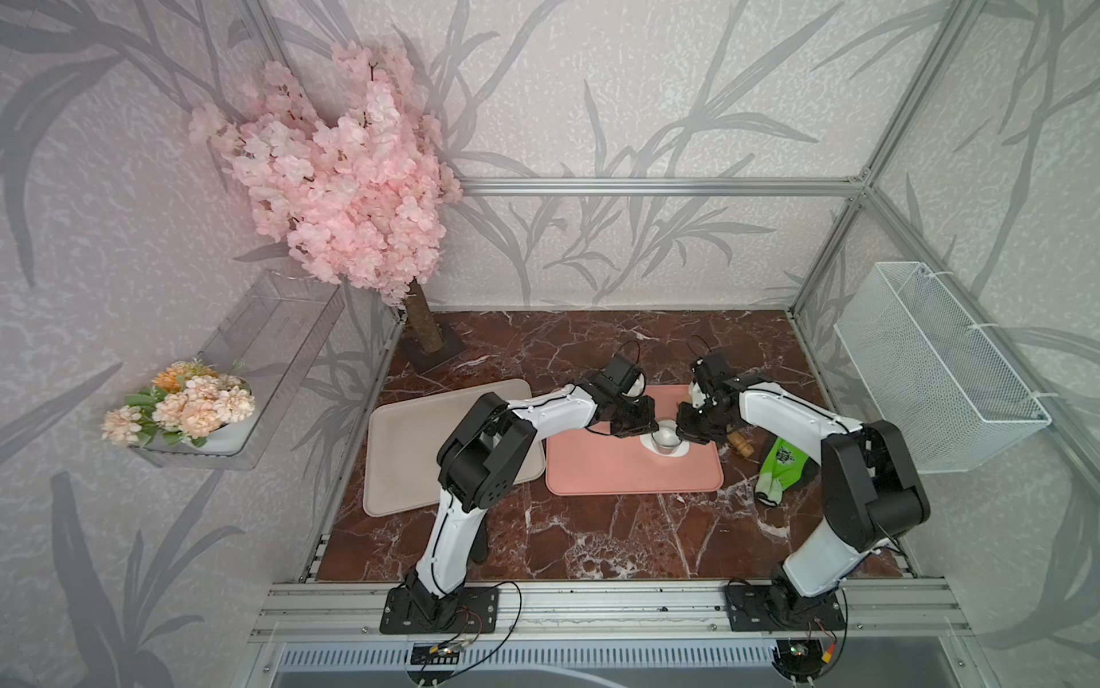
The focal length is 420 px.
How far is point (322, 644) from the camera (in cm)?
73.0
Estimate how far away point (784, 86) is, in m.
0.83
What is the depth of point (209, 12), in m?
0.65
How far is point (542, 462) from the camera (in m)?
0.92
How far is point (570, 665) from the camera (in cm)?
70.5
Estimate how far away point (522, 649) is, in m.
0.72
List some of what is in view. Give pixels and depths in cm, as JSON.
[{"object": "pink cherry blossom tree", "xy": [361, 194], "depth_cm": 70.0}, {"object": "white wire mesh basket", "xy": [959, 406], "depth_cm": 60.9}, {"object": "aluminium base rail", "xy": [290, 610], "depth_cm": 76.6}, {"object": "peach flower bouquet", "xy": [190, 402], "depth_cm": 50.3}]
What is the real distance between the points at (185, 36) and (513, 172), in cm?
54.8
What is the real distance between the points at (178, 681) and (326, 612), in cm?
19.9
